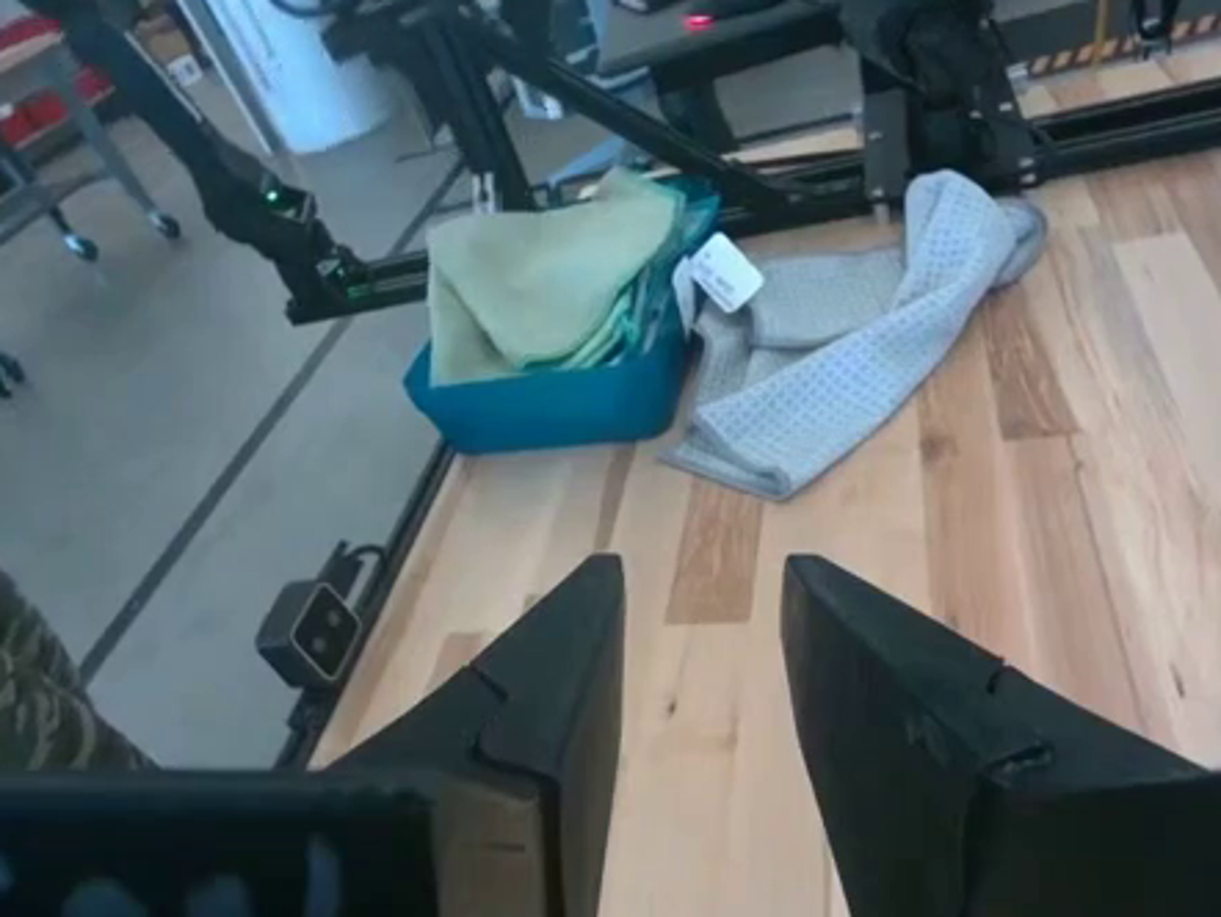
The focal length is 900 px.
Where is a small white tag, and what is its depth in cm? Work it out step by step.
Pixel: (719, 266)
Endpoints: (700, 250), (749, 299)
Size in pixels = √((749 - 700)² + (299 - 250)²) = 69 px
Physical size ≈ 4.8 cm
Distance from the camera = focal length × physical size / size in pixels = 900 × 4.8 / 69 = 62.6 cm
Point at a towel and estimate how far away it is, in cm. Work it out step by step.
Pixel: (824, 354)
Endpoints: (674, 465), (995, 203)
Size in pixels = √((995 - 674)² + (465 - 203)²) = 414 px
Physical size ≈ 26.9 cm
Distance from the camera = focal length × physical size / size in pixels = 900 × 26.9 / 414 = 58.5 cm
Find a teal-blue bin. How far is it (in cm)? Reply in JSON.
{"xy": [553, 410], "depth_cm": 59.0}
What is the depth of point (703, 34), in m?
1.041
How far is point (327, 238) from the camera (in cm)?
89.8
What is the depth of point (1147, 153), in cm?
65.7
